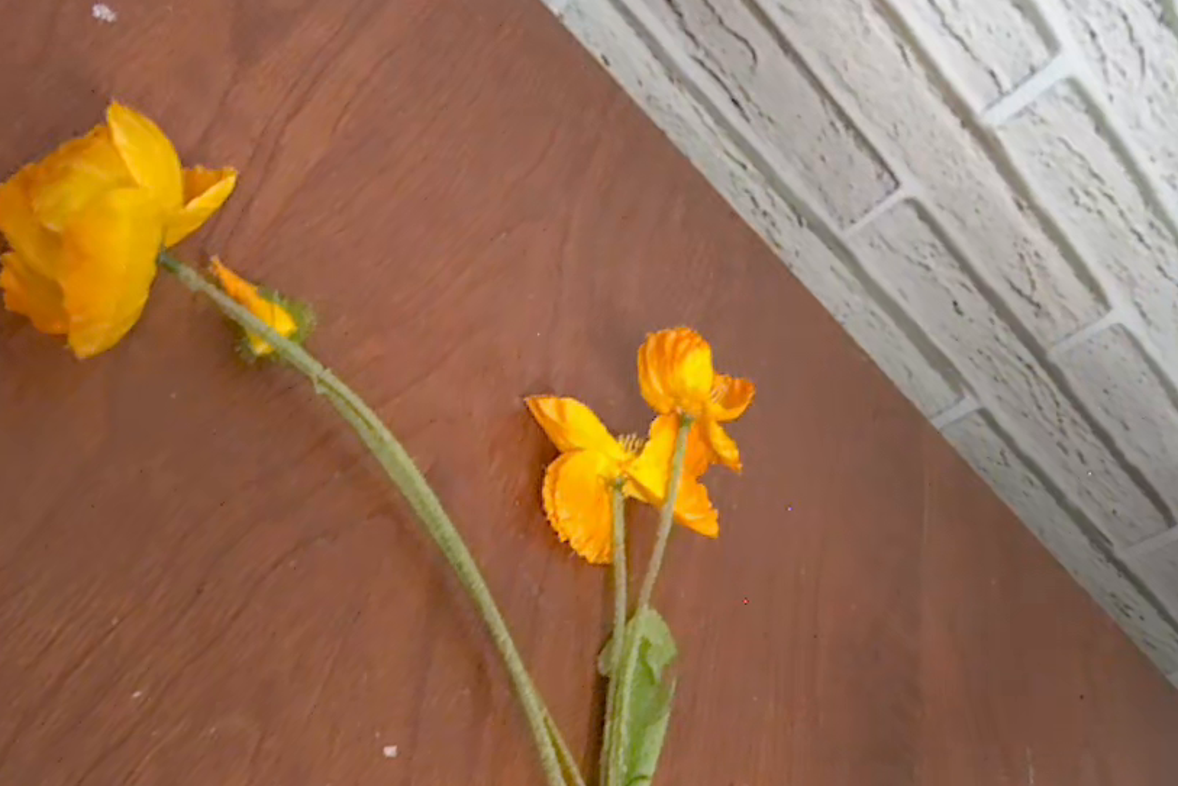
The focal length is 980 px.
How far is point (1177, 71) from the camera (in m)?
0.457
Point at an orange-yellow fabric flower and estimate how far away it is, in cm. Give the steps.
Pixel: (89, 213)
Opposite edges: (22, 315), (159, 128)
Apparent size = sqrt((159 - 22)^2 + (315 - 128)^2) = 232 px
Actual size ≈ 5.4 cm
Distance = focal length * actual size / apparent size = 980 * 5.4 / 232 = 22.8 cm
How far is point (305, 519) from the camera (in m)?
0.269
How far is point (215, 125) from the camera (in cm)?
29.6
